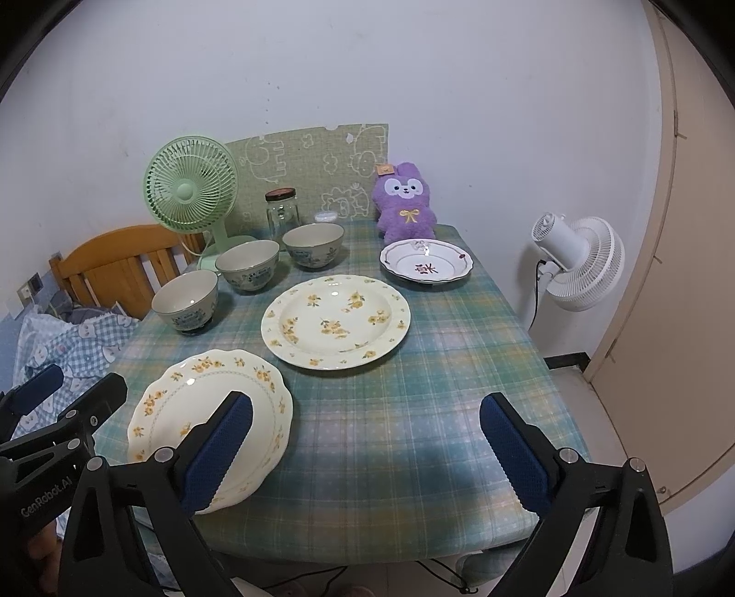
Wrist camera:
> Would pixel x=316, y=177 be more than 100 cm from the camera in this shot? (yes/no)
no
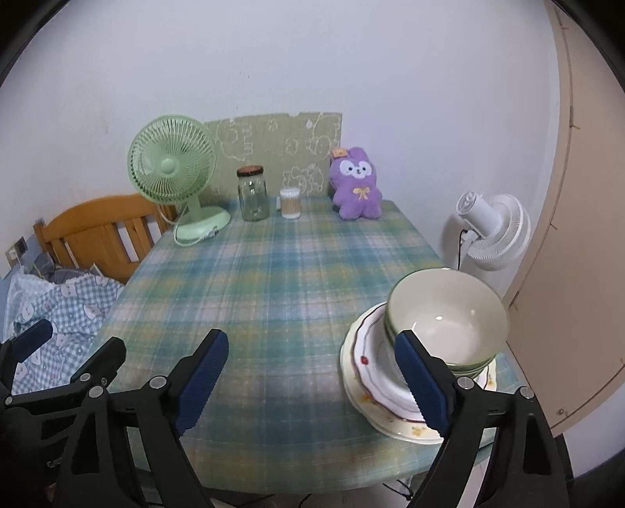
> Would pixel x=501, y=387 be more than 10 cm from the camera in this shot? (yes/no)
yes
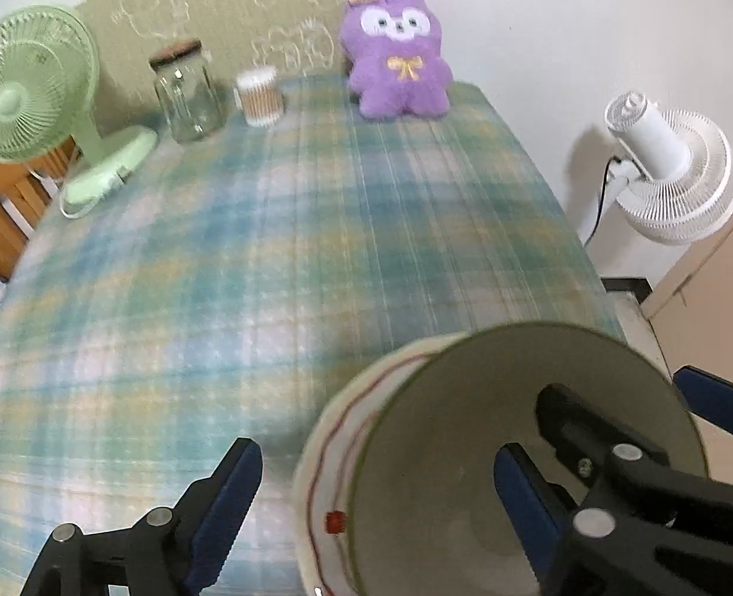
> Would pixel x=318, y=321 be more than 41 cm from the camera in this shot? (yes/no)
no
